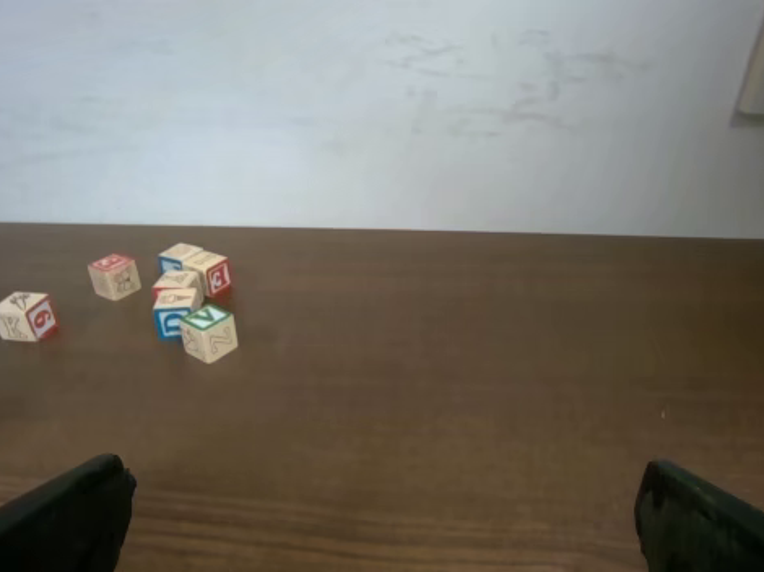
How far away is the block at column 21, row 316 from the hand's fingertips?

430 mm

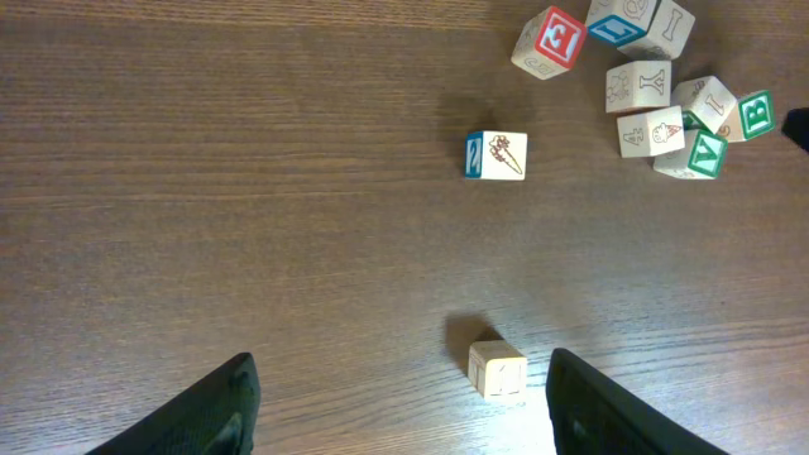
How far away is the pale cube at column 496, row 147 from the hand's fingertips?

191 mm

